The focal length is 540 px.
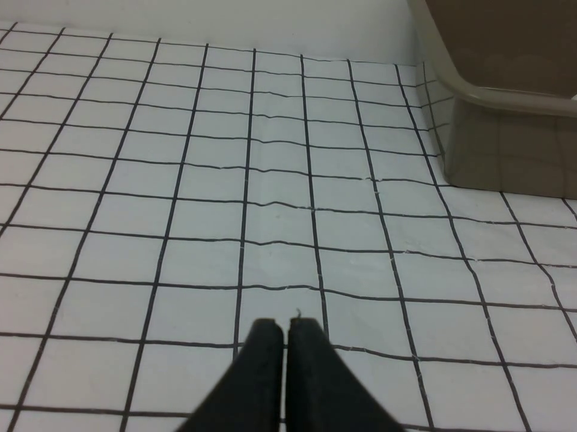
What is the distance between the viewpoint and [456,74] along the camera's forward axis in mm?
355

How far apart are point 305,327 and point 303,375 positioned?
0.67 inches

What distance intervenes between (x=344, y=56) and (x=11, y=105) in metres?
0.308

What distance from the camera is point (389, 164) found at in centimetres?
42.1

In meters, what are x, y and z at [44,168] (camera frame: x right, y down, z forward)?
(-0.165, -0.032, 0.365)

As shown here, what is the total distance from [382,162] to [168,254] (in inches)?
7.41

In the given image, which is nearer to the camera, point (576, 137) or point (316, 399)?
point (316, 399)

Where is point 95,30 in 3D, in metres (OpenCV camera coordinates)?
(-0.186, -0.179, 0.523)

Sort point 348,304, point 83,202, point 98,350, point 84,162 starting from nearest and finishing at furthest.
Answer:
point 98,350, point 348,304, point 83,202, point 84,162

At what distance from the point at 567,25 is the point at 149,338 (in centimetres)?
45.7

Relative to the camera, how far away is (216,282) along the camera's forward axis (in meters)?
0.309

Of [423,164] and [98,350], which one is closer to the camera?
[98,350]

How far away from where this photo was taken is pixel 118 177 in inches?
14.48

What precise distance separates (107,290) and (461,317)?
200 mm

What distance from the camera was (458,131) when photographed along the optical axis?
37.5cm

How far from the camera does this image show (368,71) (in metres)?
0.534

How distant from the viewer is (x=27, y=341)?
267 mm

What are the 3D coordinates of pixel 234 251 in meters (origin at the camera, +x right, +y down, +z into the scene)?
(-0.033, 0.022, 0.329)

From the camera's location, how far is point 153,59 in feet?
1.631

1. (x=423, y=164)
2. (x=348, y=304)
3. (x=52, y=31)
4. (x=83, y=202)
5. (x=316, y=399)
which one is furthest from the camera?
(x=52, y=31)

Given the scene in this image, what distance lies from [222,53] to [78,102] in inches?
6.12

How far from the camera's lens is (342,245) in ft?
1.132

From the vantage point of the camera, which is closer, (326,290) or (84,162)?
(326,290)
